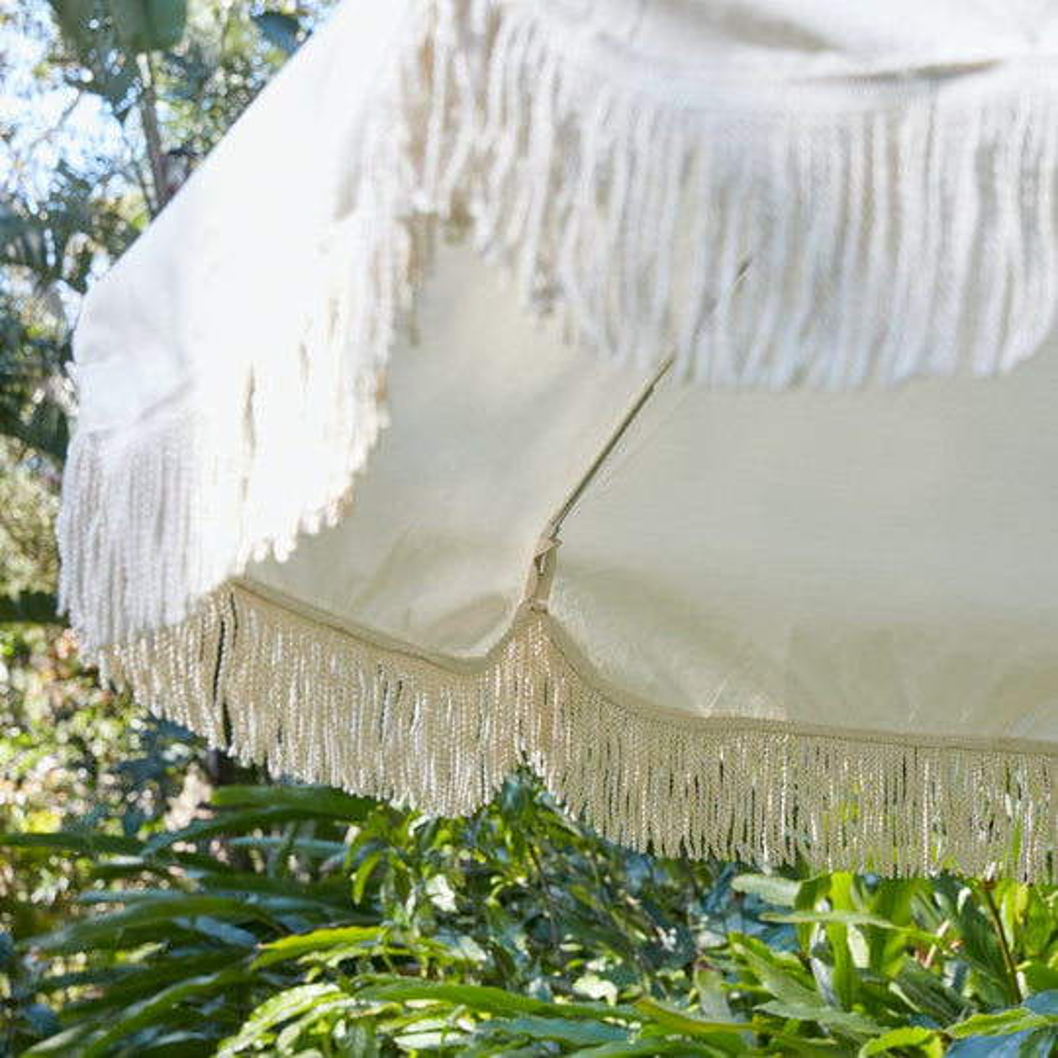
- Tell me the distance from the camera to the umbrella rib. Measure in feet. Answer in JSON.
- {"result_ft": 8.6}
